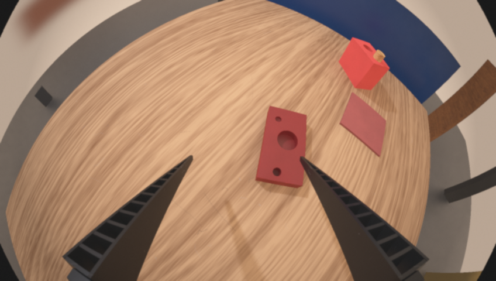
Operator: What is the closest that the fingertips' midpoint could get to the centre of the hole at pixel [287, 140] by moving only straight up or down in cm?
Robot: 5.9 centimeters.
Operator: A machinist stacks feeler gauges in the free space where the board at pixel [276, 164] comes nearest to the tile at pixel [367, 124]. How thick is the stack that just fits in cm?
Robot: 6.3 centimeters.
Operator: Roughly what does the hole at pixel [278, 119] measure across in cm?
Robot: 0.8 centimeters.
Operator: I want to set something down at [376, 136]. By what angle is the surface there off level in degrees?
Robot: 0 deg.
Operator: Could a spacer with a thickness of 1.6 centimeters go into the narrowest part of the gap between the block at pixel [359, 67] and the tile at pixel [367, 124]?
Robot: Yes.
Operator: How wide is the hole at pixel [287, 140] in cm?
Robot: 2.5 centimeters.
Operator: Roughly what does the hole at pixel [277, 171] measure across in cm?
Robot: 0.9 centimeters.
